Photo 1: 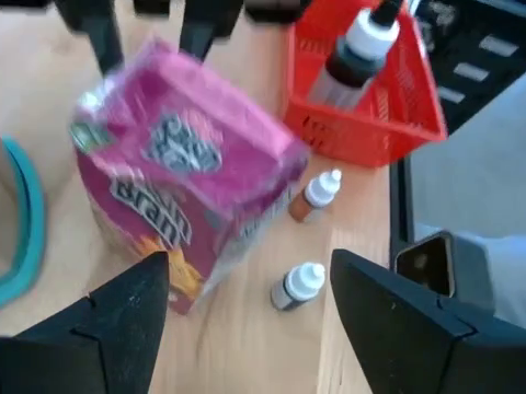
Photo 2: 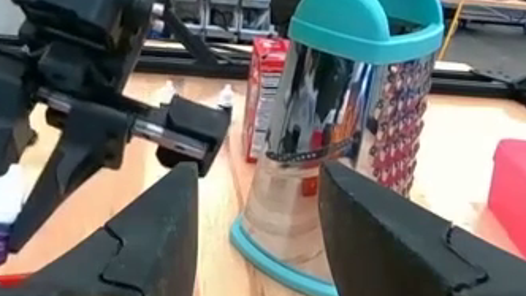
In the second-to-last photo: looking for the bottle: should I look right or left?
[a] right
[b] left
a
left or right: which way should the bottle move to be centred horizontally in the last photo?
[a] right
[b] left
a
